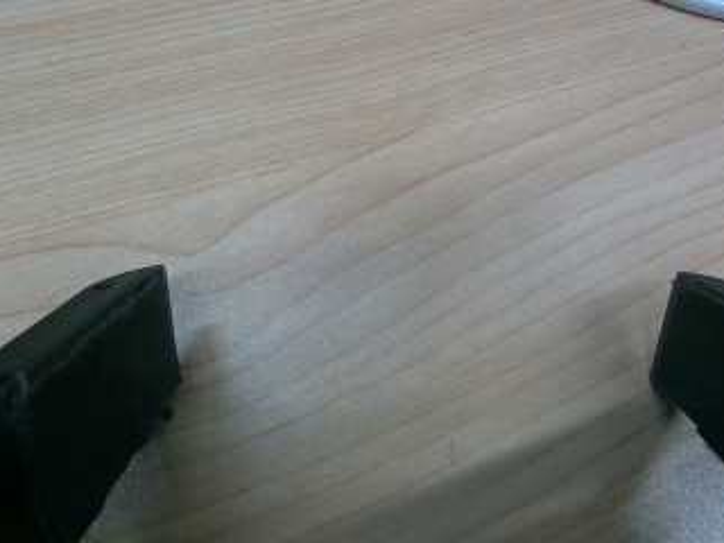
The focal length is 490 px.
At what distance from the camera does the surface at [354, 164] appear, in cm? roughly 12.0cm
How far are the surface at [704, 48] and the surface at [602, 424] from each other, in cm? roughly 11.0cm
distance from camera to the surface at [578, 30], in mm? roughly 139mm
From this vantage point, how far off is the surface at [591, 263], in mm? roughly 116mm
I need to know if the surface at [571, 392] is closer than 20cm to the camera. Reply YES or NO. YES
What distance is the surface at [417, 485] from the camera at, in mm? roughly 98mm
